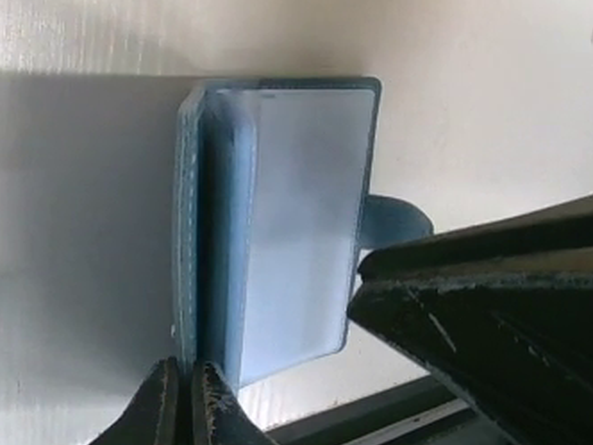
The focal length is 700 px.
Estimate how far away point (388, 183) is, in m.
0.27
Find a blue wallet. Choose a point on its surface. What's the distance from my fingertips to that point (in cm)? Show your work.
Where the fingertips would meet: pixel (187, 374), depth ≈ 14.9 cm
Blue wallet: pixel (279, 215), depth ≈ 20.1 cm
Forward = object depth - fingertip depth = 20.1 - 14.9 = 5.2 cm
Right of the fingertips ≈ 2.6 cm
Down from the fingertips ≈ -3.9 cm
Straight-line distance = √(forward² + right² + down²) = √(5.2² + 2.6² + (-3.9)²) = 7.0 cm
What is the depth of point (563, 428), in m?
0.17
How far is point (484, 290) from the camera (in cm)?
17.3
